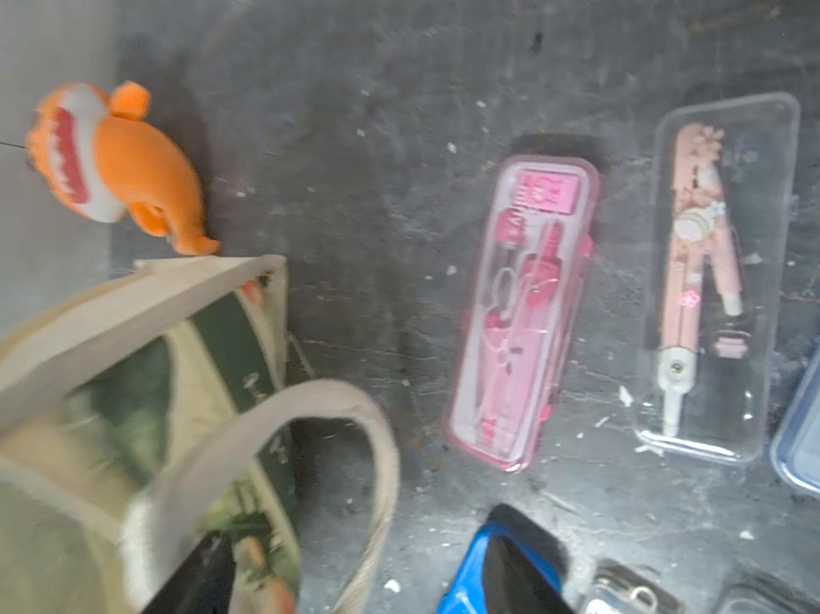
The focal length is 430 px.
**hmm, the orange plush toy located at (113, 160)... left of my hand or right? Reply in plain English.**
The orange plush toy located at (113, 160) lies to the gripper's left.

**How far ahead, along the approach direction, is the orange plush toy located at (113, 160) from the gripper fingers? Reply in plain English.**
For the fingertips to be even with the orange plush toy located at (113, 160), the arm must advance 12.6 inches.

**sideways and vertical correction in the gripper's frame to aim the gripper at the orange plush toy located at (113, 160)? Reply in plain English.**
The alignment correction needed for the orange plush toy located at (113, 160) in the gripper's frame is 8.9 inches left and 1.2 inches up.

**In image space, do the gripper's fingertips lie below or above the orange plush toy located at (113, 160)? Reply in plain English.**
In the image, the gripper's fingertips are below the orange plush toy located at (113, 160).

